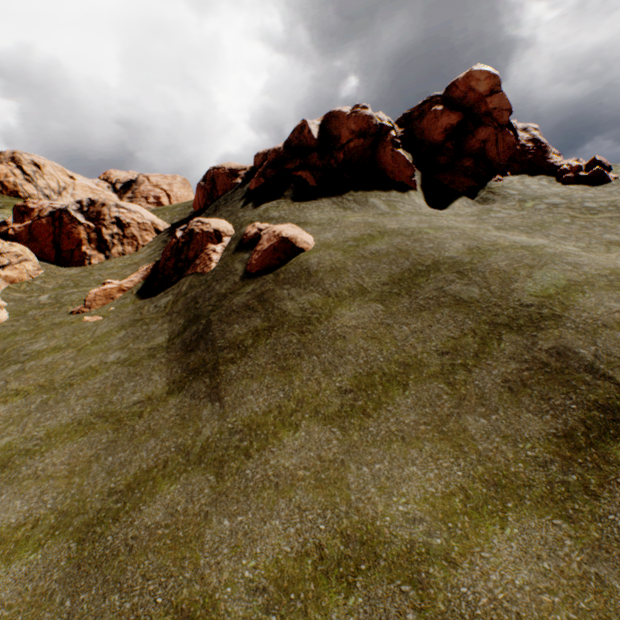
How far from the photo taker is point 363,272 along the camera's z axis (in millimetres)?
12136

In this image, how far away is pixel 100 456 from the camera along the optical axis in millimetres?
8663

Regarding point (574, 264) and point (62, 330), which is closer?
point (574, 264)

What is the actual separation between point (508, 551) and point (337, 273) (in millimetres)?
9034

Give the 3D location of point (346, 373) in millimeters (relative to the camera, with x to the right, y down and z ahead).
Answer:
(1037, 1790, 8943)

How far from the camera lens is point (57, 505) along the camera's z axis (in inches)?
302

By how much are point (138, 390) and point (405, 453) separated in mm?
8742

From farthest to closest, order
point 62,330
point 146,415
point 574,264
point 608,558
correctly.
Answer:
1. point 62,330
2. point 574,264
3. point 146,415
4. point 608,558

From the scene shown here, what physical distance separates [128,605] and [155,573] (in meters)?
0.53

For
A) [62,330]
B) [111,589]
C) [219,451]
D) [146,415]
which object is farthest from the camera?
[62,330]

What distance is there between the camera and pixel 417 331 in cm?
980

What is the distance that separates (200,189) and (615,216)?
30.4 m

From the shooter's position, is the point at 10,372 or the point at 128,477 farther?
the point at 10,372

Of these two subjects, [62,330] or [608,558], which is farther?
[62,330]

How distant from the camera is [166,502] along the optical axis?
692 cm

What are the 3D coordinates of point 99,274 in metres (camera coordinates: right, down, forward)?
(-16.06, -2.74, 24.40)

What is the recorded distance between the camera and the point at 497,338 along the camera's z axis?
353 inches

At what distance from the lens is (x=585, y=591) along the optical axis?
4883mm

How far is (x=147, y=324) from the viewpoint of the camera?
1481 centimetres

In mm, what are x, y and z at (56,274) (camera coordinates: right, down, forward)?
(-19839, -2813, 25048)

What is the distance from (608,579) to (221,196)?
3094 cm

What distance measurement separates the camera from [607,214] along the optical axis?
16.4m

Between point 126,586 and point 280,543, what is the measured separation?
112 inches
